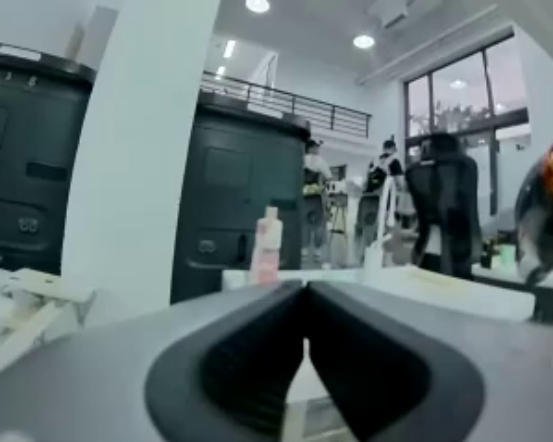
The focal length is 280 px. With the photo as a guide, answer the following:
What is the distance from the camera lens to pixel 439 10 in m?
4.047

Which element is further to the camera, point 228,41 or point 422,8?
point 228,41

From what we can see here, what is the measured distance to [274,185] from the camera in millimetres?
990

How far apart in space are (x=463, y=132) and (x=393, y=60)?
2.596 meters

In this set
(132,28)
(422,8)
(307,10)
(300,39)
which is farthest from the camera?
(300,39)

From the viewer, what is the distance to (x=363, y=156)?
22.826ft

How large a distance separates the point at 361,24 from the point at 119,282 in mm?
6651

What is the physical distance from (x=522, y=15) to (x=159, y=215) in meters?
2.992

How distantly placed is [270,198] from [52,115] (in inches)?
29.42

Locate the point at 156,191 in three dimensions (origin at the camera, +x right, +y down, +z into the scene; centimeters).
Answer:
(-24.2, -5.2, 54.4)

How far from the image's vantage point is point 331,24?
5126 millimetres

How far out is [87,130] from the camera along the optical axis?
0.473 m

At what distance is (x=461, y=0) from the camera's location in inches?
142.81

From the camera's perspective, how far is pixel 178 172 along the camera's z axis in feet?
1.824

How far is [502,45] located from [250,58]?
223.71 inches

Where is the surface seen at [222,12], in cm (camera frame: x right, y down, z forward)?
(-126.1, -441.0, 484.9)

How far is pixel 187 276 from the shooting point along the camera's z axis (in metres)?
0.880

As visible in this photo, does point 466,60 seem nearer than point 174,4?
No

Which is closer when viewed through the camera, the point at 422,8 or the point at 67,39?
the point at 67,39

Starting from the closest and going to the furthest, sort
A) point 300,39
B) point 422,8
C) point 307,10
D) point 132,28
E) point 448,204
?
point 132,28 < point 448,204 < point 422,8 < point 307,10 < point 300,39

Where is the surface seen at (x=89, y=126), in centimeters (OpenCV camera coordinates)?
(-37.1, -16.5, 47.4)

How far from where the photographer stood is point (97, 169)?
19.38 inches

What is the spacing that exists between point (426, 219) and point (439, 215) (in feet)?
0.383
